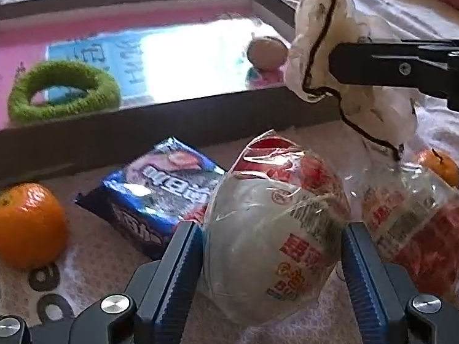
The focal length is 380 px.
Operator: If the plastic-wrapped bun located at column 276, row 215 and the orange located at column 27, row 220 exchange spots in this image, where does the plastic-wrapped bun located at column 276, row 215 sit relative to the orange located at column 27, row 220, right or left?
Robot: left
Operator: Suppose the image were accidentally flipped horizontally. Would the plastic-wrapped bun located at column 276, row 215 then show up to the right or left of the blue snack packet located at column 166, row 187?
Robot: left
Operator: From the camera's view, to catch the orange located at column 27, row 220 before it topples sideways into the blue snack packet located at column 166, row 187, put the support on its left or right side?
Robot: right
